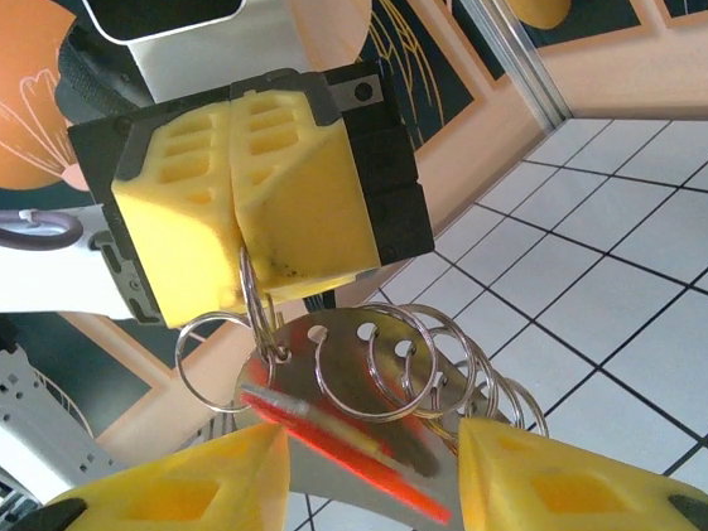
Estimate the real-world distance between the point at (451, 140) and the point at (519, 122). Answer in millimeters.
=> 123 mm.
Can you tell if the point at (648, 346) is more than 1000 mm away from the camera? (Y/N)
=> N.
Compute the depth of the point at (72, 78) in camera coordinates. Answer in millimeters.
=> 216 mm.
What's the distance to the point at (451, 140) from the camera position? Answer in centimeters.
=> 81 cm.
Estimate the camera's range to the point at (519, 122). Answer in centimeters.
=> 82 cm.
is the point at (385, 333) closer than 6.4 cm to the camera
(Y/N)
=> N.
